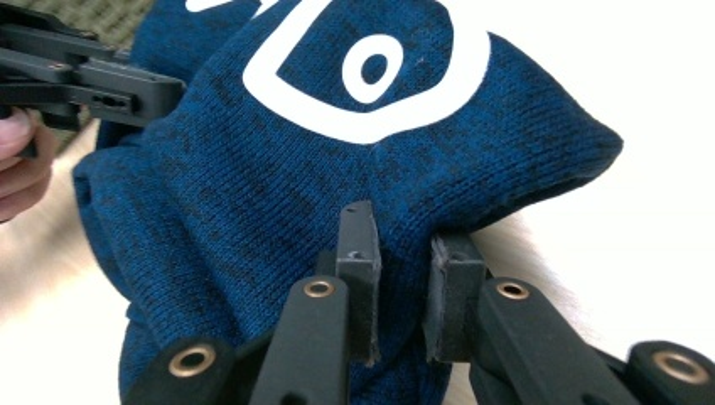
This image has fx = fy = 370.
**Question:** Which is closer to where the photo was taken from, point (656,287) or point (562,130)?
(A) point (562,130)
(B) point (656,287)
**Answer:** A

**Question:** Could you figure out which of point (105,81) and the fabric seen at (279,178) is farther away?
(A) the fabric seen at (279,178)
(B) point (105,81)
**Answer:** B

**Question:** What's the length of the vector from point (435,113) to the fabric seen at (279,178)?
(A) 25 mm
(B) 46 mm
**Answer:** B

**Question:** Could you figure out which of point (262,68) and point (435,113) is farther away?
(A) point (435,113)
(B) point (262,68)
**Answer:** B

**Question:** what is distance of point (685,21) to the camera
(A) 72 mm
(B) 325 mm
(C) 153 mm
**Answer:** C

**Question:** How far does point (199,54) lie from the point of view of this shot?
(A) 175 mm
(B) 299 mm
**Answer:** A

